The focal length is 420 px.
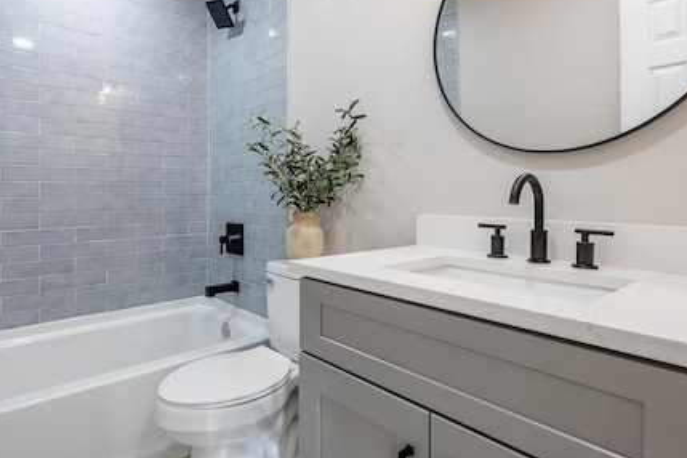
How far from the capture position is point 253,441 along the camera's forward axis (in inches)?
63.8

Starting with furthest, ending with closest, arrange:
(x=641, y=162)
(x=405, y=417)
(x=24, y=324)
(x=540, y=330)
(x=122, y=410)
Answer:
(x=24, y=324) > (x=122, y=410) > (x=641, y=162) > (x=405, y=417) > (x=540, y=330)

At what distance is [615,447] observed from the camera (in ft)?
2.24

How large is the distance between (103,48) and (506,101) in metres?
2.09

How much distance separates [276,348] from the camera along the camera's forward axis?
189 cm

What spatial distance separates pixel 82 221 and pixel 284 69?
1.37 metres

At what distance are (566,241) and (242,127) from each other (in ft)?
5.78

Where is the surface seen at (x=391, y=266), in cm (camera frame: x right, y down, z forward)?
(12, 10, 116)

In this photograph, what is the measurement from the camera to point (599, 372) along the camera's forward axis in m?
0.68

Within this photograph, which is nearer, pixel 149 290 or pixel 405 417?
pixel 405 417

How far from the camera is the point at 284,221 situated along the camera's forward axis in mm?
2143

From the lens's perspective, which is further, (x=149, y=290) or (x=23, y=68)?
(x=149, y=290)

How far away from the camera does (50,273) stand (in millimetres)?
2049

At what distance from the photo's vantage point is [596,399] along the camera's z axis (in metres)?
0.69

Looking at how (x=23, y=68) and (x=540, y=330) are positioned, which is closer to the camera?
(x=540, y=330)

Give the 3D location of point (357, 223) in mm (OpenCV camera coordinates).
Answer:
(51, -32, 1807)

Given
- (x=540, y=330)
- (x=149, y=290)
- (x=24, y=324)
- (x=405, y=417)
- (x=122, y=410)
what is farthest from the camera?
(x=149, y=290)

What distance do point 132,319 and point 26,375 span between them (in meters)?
0.54

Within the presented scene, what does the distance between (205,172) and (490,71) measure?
1.89m

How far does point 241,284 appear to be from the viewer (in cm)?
244

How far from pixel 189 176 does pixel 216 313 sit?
2.84ft

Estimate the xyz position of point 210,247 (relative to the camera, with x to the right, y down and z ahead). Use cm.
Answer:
(-88, 11, 266)

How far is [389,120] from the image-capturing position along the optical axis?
164 cm
